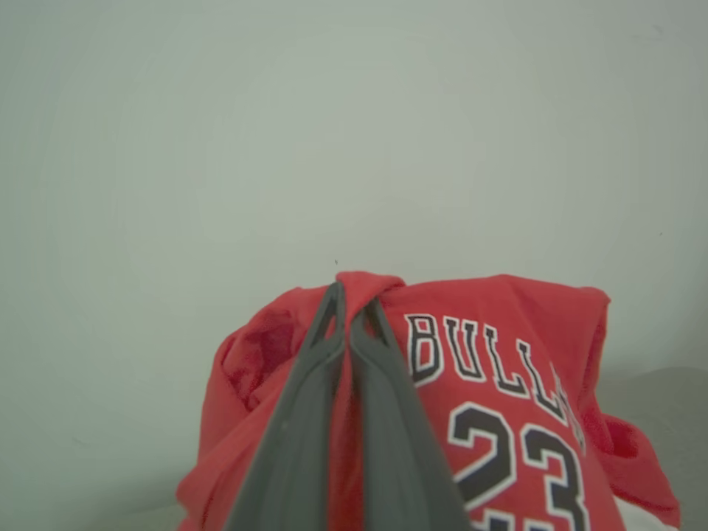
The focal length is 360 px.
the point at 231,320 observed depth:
45.4 centimeters
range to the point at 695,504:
38.9 centimeters
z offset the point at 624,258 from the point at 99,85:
22.0 centimeters
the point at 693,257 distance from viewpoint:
56.7 centimeters
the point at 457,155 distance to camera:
42.0 centimeters
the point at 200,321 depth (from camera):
44.7 centimeters
